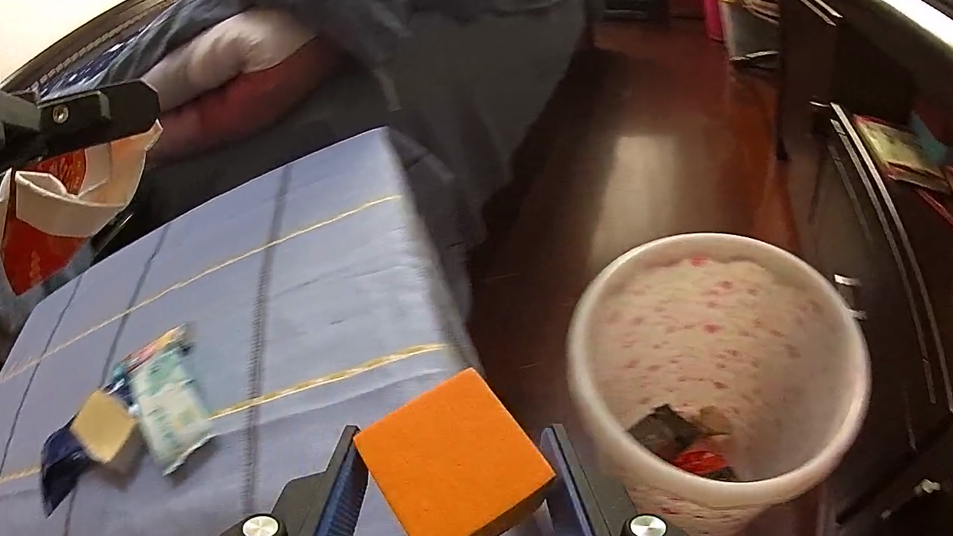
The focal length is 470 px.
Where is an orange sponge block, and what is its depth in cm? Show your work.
Position in the image: (451, 462)
Opposite edges: (391, 507), (519, 428)
Size in the image = √((519 − 391)² + (507 − 428)²) = 150 px
True size ≈ 3.4 cm
Depth = focal length × true size / size in the image = 470 × 3.4 / 150 = 10.7 cm
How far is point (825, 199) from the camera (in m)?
0.633
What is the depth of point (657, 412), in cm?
48.3
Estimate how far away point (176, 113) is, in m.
0.600
